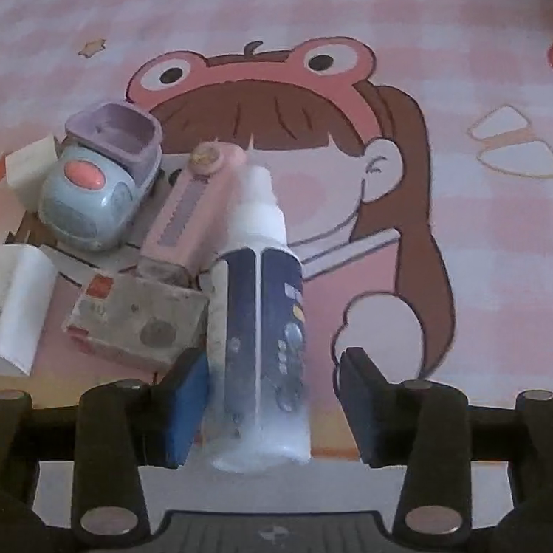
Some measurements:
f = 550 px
Query: Which way across the photo must the grey-blue toy be dragged so that it reaches the pink cutter? Answer right or left.
Result: right
Query: Horizontally speaking, does the red-and-white carton at 140,314 need to move left or right to be in the middle of the image?
Result: right
Query: To get the grey-blue toy onto the red-and-white carton at 140,314, is the required image direction down or up?
Result: down
Query: Judging by the image, which way, down or up, should the red-and-white carton at 140,314 go to reach the pink cutter?
Result: up
